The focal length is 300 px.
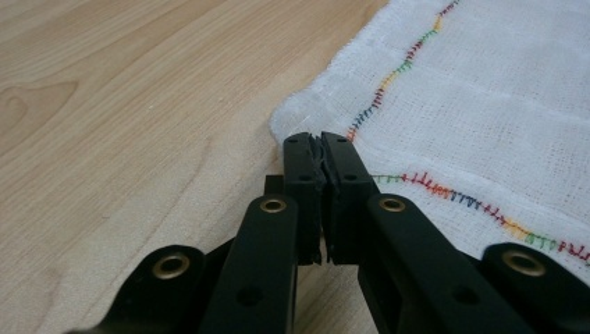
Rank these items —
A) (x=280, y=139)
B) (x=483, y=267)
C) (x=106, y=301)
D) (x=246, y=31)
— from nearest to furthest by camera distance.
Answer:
(x=483, y=267)
(x=106, y=301)
(x=280, y=139)
(x=246, y=31)

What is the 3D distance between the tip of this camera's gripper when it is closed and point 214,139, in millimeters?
45

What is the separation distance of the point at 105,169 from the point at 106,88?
0.04m

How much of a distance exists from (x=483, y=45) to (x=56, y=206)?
0.20m

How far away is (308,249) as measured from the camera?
0.08 meters

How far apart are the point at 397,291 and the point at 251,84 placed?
0.10 metres

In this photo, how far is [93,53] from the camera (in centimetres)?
13.2

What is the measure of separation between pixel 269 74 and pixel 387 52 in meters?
0.06

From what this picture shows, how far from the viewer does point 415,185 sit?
101mm

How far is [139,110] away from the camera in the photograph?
120 millimetres

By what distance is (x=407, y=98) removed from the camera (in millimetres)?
133

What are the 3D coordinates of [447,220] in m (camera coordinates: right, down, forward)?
(0.050, 0.017, 0.097)

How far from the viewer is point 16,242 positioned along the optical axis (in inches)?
3.73

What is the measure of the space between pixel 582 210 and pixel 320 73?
0.380ft

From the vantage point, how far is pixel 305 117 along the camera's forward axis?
0.11 metres

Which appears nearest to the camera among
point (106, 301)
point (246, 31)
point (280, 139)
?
point (106, 301)

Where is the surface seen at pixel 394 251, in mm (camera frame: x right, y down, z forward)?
(20, 17, 60)

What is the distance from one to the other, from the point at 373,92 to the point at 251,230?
3.67 inches

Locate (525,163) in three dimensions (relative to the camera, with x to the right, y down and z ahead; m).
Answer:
(0.094, -0.001, 0.121)

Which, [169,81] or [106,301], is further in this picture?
[169,81]

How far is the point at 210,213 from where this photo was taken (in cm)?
10.3

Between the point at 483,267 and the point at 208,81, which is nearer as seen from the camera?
the point at 483,267

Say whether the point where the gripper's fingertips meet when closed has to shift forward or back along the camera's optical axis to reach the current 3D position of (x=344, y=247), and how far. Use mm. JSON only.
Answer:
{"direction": "back", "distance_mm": 31}

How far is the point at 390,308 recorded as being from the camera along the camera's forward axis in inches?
2.61

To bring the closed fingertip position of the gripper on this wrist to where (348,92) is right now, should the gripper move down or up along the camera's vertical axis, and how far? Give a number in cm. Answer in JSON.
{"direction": "up", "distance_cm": 3.8}

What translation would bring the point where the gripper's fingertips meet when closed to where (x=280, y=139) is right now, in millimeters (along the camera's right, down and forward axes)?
(-16, -17, 2)
